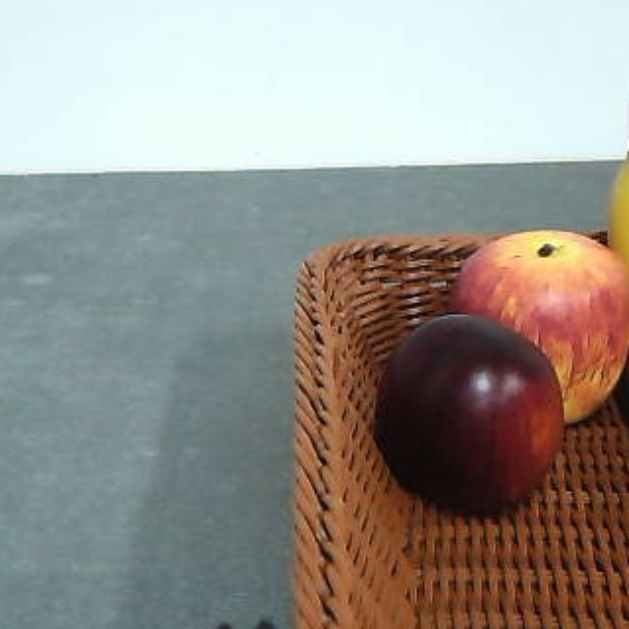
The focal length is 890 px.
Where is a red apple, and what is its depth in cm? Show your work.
Location: (553, 285)
Opposite edges: (492, 242), (622, 367)
Apparent size = sqrt((622 - 492)^2 + (367 - 242)^2) = 180 px
True size ≈ 6.8 cm
Depth = focal length * true size / apparent size = 890 * 6.8 / 180 = 33.6 cm
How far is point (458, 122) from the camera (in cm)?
67.8
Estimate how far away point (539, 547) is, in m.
0.299
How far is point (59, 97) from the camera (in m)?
0.673
